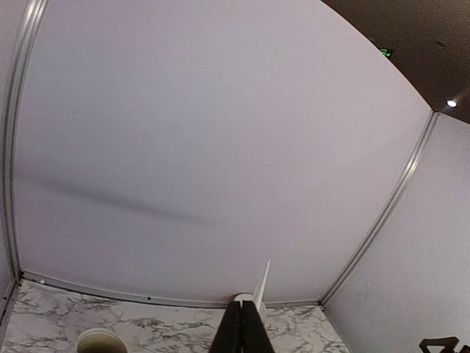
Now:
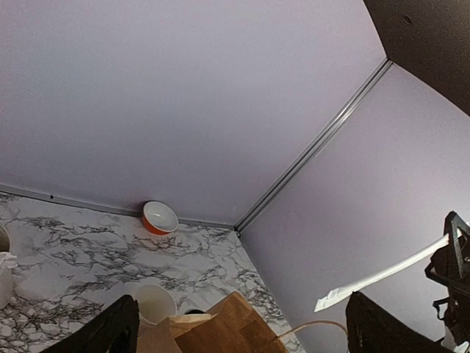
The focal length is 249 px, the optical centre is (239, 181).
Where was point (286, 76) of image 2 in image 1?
[345, 165]
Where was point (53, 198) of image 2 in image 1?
[151, 299]
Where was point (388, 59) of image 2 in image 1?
[434, 111]
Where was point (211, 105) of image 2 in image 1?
[284, 208]
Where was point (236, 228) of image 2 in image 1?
[320, 302]
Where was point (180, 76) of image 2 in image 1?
[252, 191]
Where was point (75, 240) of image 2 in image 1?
[175, 335]
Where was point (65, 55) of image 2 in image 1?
[148, 190]
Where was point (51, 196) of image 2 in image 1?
[149, 298]
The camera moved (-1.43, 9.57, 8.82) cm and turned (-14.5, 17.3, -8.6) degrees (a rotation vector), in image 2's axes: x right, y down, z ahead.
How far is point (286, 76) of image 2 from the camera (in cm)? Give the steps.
Match in image 1: (345, 165)
Lens distortion: too large to triangulate
Depth ≈ 65.6 cm
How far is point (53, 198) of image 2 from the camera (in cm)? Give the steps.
Match in image 1: (151, 299)
Lens distortion: too large to triangulate
Depth ≈ 54.8 cm
